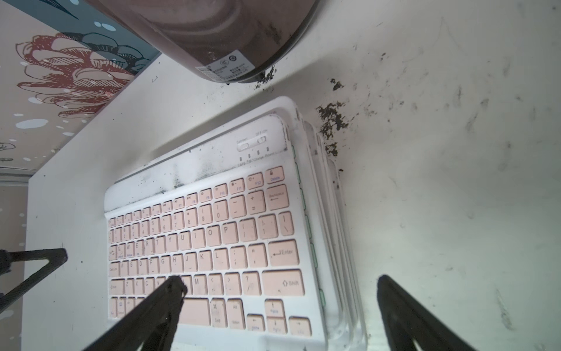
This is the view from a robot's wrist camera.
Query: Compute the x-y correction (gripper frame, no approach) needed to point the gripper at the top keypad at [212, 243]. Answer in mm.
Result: Move the gripper 53 mm left and 26 mm down.
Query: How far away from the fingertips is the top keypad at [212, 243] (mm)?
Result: About 79 mm straight-line.
